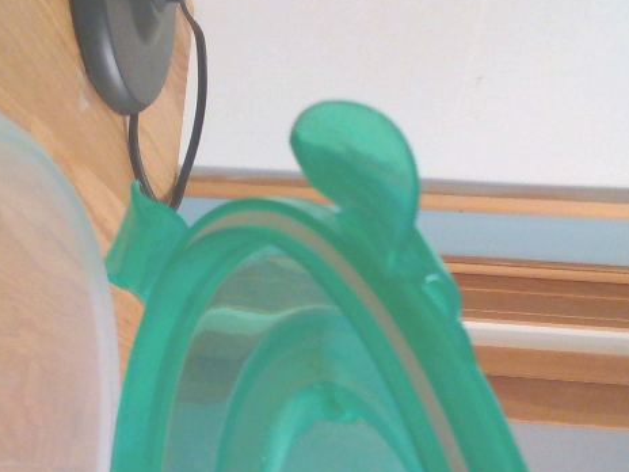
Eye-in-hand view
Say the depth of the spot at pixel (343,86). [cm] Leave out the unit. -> 73.9
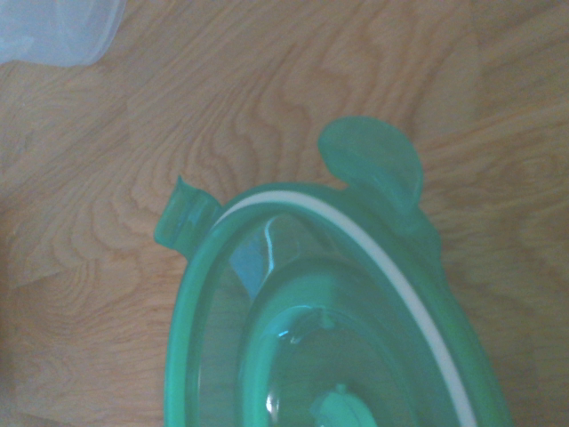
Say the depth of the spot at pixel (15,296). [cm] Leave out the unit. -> 45.0
